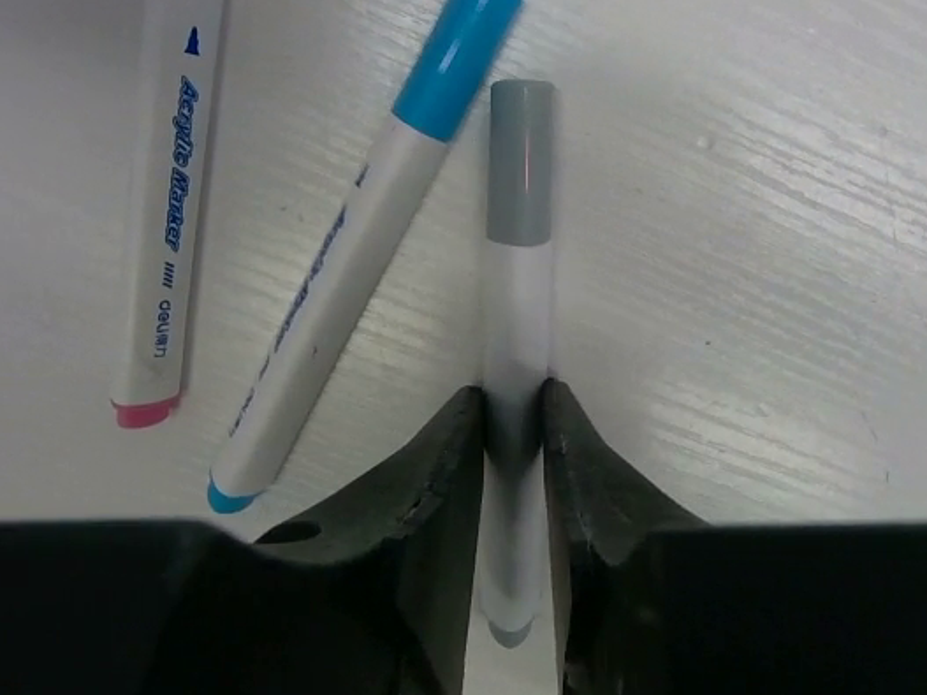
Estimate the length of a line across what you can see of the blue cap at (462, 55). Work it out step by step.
Real span: about 1.2 cm
Endpoints: (427, 37), (487, 68)
Apparent span = sqrt((487 - 427)^2 + (68 - 37)^2) = 68 px
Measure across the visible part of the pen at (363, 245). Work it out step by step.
Real span: about 1.3 cm
Endpoints: (331, 229), (390, 260)
Apparent span = sqrt((390 - 331)^2 + (260 - 229)^2) = 67 px
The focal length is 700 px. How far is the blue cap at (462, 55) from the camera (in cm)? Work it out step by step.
Distance = focal length * real span / apparent span = 700 * 1.2 / 68 = 12.4 cm
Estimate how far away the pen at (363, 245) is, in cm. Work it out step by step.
Distance = focal length * real span / apparent span = 700 * 1.3 / 67 = 13.6 cm
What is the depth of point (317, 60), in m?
0.13
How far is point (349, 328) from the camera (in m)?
0.14
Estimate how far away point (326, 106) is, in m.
0.13
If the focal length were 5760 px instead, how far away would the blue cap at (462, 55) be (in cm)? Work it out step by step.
Distance = focal length * real span / apparent span = 5760 * 1.2 / 68 = 101.6 cm
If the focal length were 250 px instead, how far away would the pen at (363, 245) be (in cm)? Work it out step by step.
Distance = focal length * real span / apparent span = 250 * 1.3 / 67 = 4.9 cm
